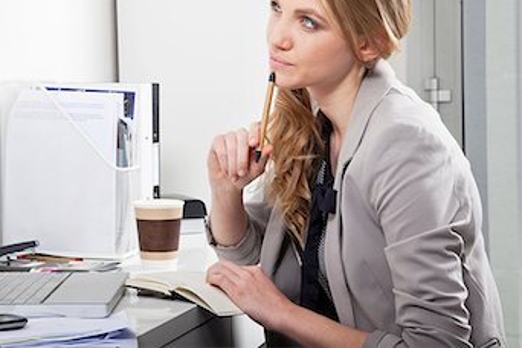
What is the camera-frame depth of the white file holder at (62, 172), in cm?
291.2
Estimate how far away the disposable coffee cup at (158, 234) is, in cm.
285.8
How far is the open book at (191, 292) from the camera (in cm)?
255.0
